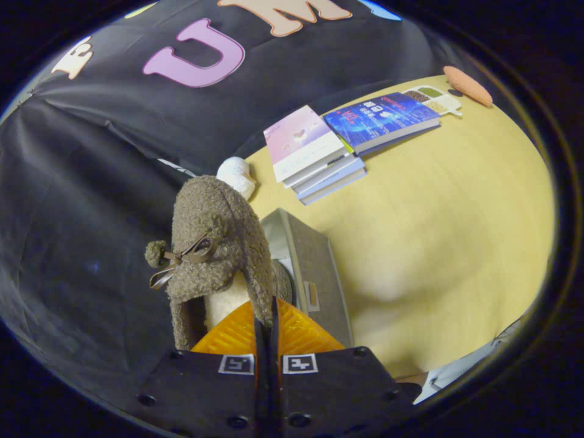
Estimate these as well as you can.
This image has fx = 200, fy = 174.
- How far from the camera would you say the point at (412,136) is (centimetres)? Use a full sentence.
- Looking through the camera, the point at (412,136) is about 37.5cm away.
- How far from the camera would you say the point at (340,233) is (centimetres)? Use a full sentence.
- Looking through the camera, the point at (340,233) is about 38.4cm away.
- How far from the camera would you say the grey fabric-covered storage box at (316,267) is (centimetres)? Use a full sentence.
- Looking through the camera, the grey fabric-covered storage box at (316,267) is about 25.7cm away.
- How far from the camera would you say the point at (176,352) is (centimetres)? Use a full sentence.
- Looking through the camera, the point at (176,352) is about 5.6cm away.
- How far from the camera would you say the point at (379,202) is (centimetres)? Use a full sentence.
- Looking through the camera, the point at (379,202) is about 36.6cm away.
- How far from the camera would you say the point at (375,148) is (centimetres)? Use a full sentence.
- Looking through the camera, the point at (375,148) is about 37.9cm away.
